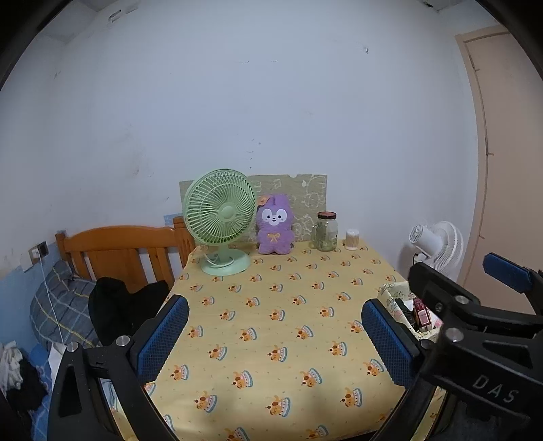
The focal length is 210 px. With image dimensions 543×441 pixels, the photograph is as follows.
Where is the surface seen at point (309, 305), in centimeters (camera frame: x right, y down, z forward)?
(8.9, 16.8, 49.5)

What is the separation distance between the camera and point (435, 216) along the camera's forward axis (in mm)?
896

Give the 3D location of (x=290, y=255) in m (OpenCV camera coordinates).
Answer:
(0.061, 0.068, 0.760)

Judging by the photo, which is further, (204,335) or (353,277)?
(353,277)

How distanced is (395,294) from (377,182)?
0.615 metres

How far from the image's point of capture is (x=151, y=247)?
2.702ft

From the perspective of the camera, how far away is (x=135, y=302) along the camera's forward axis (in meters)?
0.778

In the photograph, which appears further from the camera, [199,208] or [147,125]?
[147,125]

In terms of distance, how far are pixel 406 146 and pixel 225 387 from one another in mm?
1096

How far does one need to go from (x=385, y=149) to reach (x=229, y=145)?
0.669 m

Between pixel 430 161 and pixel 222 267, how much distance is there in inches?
42.82

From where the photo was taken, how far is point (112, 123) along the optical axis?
63.0 cm

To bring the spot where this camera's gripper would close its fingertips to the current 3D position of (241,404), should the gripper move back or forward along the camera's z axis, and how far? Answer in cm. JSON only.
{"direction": "forward", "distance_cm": 11.9}

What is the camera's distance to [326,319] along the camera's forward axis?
1.446 ft

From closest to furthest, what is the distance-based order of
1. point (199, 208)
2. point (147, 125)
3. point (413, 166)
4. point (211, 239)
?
1. point (199, 208)
2. point (211, 239)
3. point (147, 125)
4. point (413, 166)

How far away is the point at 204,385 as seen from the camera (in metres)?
0.278

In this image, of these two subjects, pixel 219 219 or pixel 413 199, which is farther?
pixel 413 199

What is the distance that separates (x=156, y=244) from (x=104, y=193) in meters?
0.386

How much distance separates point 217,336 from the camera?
398 millimetres

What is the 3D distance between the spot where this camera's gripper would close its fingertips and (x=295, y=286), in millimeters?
461

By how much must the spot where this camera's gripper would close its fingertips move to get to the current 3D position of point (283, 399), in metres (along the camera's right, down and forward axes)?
(0.016, 0.223, 0.128)

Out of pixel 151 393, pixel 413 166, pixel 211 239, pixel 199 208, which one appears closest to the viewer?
pixel 151 393

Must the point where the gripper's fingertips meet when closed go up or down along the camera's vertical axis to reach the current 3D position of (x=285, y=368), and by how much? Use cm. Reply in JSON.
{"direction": "down", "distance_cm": 20.0}

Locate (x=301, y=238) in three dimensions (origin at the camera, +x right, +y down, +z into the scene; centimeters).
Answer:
(11.9, 0.5, 88.7)

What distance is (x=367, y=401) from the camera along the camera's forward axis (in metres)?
0.232

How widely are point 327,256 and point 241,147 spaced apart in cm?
52.4

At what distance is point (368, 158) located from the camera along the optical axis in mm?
788
